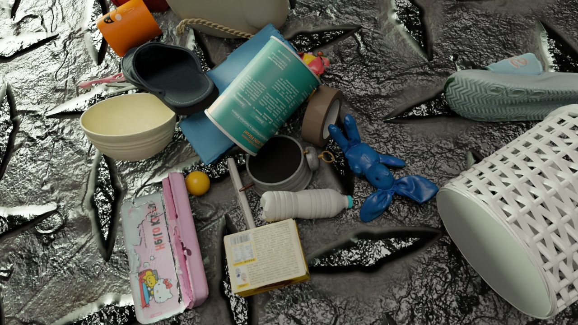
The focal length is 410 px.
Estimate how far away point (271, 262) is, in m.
0.564
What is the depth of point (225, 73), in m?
0.667
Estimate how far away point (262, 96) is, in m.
0.557
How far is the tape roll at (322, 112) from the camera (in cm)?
65.1
